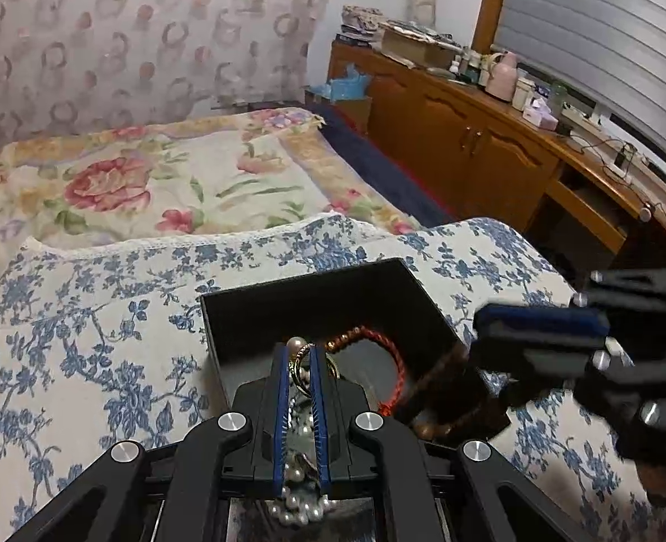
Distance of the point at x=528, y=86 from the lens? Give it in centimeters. The estimated depth of the point at x=528, y=86 from the camera is 120.0cm.
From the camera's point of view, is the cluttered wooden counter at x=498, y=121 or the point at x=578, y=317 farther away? Between the point at x=578, y=317 and the cluttered wooden counter at x=498, y=121, the object deeper in the scene is the cluttered wooden counter at x=498, y=121.
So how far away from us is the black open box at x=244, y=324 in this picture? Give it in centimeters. The black open box at x=244, y=324 lies at roughly 19.5cm from the camera.
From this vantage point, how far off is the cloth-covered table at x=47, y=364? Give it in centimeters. The cloth-covered table at x=47, y=364 appears at a camera distance of 16.9cm.
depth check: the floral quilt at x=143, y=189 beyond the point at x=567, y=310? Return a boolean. True
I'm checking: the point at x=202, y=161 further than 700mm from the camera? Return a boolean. True
